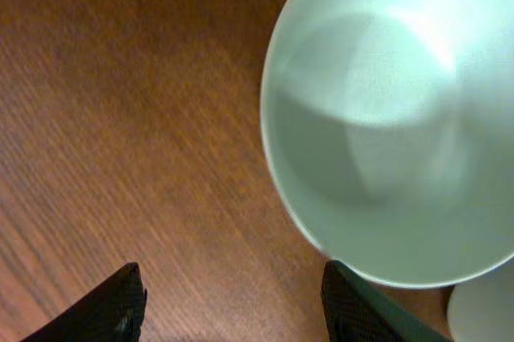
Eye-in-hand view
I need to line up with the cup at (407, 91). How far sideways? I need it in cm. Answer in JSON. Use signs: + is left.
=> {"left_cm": -8.0}
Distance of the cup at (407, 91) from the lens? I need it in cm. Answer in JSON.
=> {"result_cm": 14.6}
